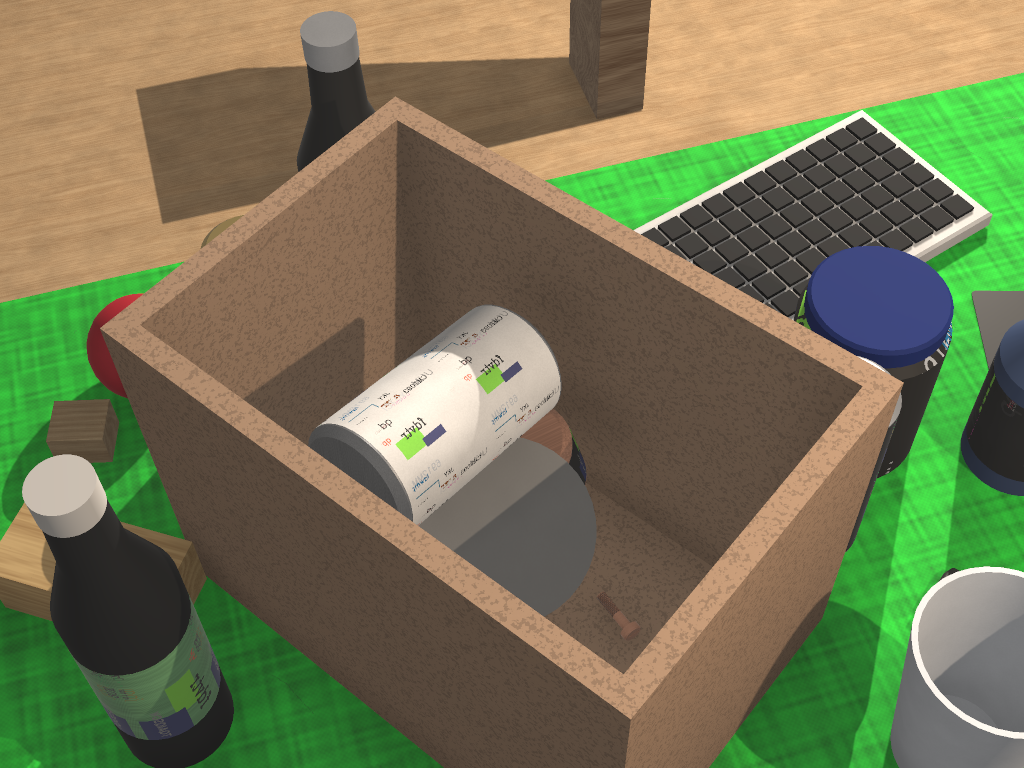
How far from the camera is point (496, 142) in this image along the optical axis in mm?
2316

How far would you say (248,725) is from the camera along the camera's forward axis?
2.442 feet

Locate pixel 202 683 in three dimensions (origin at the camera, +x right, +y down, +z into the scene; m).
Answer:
(-0.154, 0.149, 0.688)

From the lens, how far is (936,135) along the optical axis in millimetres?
1011

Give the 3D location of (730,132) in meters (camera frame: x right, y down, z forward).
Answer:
(0.368, -0.423, 2.320)

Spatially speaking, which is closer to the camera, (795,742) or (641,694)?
(641,694)

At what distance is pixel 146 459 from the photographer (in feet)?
2.79

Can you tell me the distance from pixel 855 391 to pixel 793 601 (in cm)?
12.0

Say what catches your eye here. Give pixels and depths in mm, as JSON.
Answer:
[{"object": "bolt", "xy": [619, 618], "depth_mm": 766}, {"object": "block", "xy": [83, 429], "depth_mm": 834}]

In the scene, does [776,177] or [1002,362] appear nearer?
[1002,362]

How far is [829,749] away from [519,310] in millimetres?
286

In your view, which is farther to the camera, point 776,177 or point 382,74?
point 382,74

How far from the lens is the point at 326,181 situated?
0.69 m

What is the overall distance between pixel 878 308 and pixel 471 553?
10.17 inches

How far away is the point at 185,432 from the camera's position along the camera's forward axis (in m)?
0.65

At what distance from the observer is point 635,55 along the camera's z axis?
225.4 centimetres

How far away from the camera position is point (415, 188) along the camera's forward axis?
74.0 centimetres

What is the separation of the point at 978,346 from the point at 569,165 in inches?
56.81
